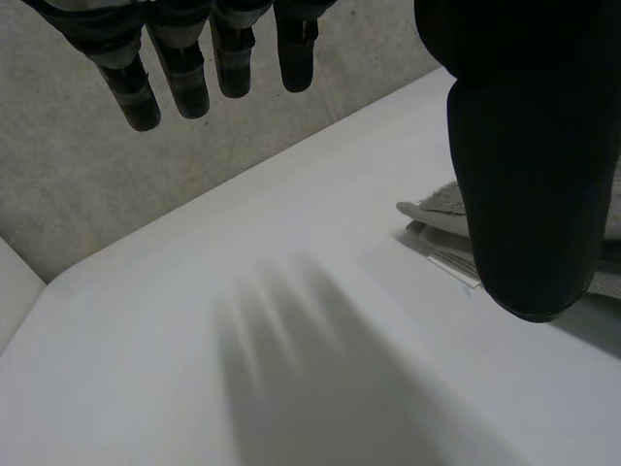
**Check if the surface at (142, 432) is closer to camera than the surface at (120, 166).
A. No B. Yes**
B

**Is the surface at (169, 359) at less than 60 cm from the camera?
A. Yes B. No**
A

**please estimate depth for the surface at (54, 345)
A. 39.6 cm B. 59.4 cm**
A

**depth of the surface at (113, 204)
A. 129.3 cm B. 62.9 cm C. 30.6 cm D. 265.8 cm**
B

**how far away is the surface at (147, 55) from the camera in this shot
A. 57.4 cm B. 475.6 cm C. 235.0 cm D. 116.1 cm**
A

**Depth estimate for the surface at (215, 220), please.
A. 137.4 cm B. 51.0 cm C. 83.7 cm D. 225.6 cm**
B

